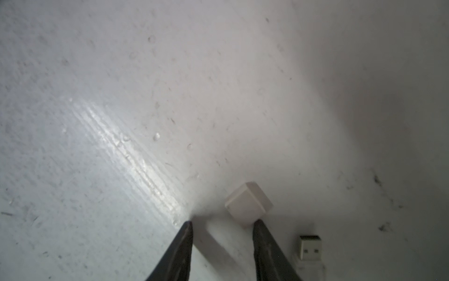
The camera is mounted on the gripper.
Operator: In the frame, is the white drive left or right of the gripper jaws?
Robot: Right
Operator: Say the gripper slides left. Does it end up farther from the white cap at (248, 204)? Return a boolean.
Robot: True
Operator: Quick question: up or down in the image to get the gripper away from the white cap at (248, 204)?
Robot: Down
